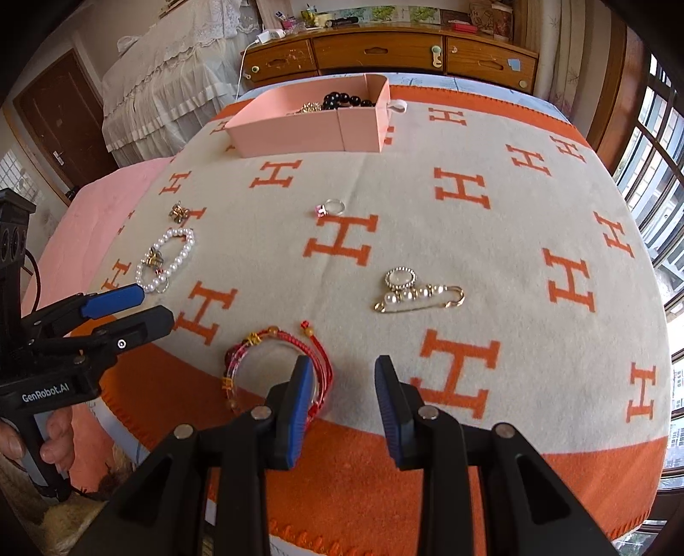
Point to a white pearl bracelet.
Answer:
(179, 249)

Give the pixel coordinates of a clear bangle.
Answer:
[274,364]

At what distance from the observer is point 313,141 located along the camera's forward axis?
22.8 centimetres

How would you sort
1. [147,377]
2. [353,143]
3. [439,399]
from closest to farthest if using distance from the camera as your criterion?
[439,399] → [147,377] → [353,143]

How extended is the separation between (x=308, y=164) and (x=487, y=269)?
0.186m

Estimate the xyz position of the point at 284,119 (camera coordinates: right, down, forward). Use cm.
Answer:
(-5.7, -17.0, 20.9)

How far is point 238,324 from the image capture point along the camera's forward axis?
0.163m

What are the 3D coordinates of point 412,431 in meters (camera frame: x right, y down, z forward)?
(0.022, 0.043, 0.072)

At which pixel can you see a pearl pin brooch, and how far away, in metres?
[411,290], 0.149 metres

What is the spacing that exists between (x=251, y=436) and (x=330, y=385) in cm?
7.1

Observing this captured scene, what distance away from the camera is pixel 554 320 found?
0.127 meters

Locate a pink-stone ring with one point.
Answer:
(329,208)

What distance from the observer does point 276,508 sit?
0.346ft

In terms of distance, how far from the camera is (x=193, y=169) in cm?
28.5

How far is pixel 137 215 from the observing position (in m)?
0.269

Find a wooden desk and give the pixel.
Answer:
(384,53)

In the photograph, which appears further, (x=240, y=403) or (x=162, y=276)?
(x=162, y=276)

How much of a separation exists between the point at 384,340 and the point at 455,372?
44 millimetres

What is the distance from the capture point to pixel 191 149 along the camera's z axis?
1.066 ft

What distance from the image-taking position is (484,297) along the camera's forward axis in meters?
0.143

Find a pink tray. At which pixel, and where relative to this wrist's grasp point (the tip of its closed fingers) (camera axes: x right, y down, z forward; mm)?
(299, 133), offset (-44, -197, 92)

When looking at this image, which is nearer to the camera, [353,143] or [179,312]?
[179,312]

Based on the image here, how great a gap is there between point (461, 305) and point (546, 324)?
0.061 m
